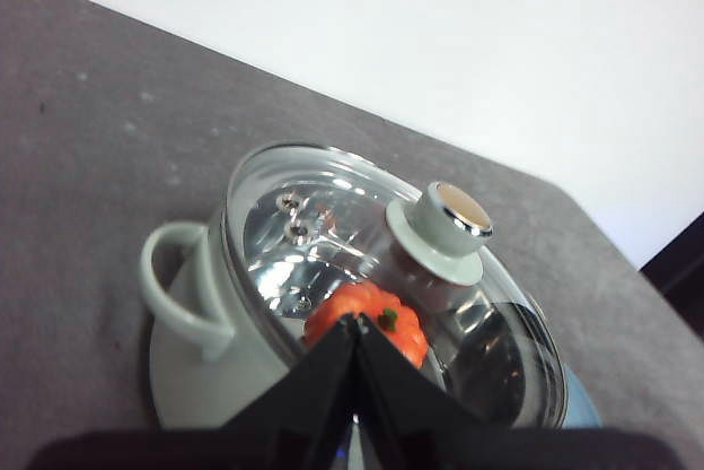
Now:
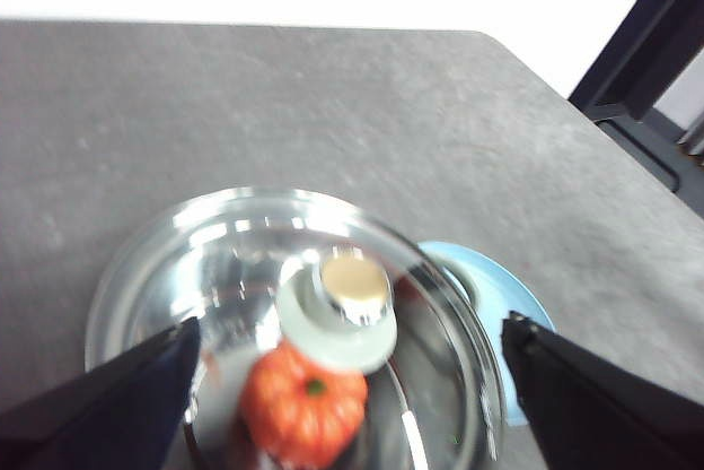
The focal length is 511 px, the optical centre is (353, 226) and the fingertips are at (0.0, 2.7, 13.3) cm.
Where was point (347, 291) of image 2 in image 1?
[457, 209]
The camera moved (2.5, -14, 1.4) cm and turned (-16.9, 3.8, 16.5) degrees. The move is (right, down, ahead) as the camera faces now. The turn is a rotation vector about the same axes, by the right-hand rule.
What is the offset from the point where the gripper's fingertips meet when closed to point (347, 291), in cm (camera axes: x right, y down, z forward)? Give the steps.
Same point in image 1: (457, 209)
Lens distortion: small
With the camera's turn undone = (457, 209) rotated by (16.9, -3.8, -16.5) degrees = (396, 29)
Shift in y = 29 - 291 = -262 px
Pixels from centre = 29 - 226 = -197 px
Depth = (focal length * move down - pixels from centre * move ahead) / shift = (511 * (-14) - (-197) * 1.4) / (-262) = (-7154 - (-275.8)) / (-262) = -6878.2 / (-262) = 26.3 cm
Right of the camera = (x - centre x) * depth / focal length = (347 - 353) * 26.3 / 511 = -0.3 cm
Down from the camera = (y - centre y) * depth / focal length = (291 - 226) * 26.3 / 511 = 3.3 cm
Offset = (right, down, depth) - fingertips = (-0.3, 3.3, 26.3) - (0.0, 2.7, 13.3) = (-0.3, 0.6, 13.0) cm
Would the fingertips close on that exact spot? no
